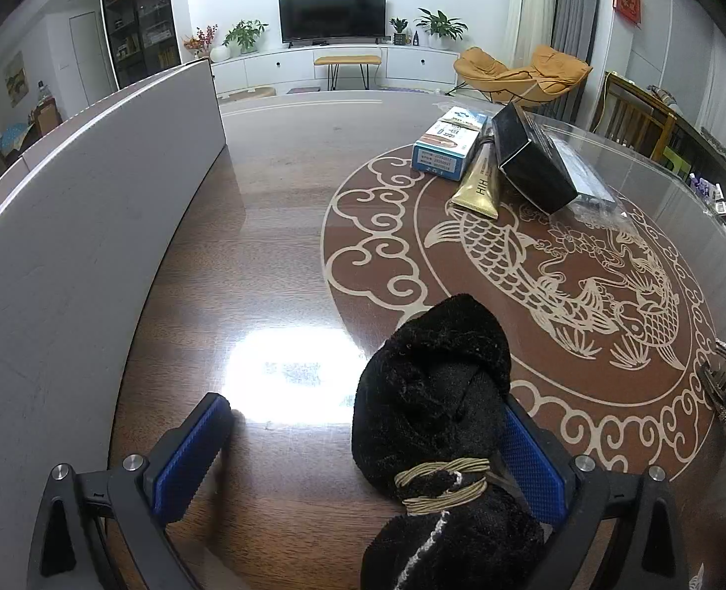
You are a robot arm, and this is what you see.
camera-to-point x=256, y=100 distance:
398 mm
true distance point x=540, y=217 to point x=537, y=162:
43 mm
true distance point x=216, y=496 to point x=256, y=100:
510 mm
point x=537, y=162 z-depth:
172 mm
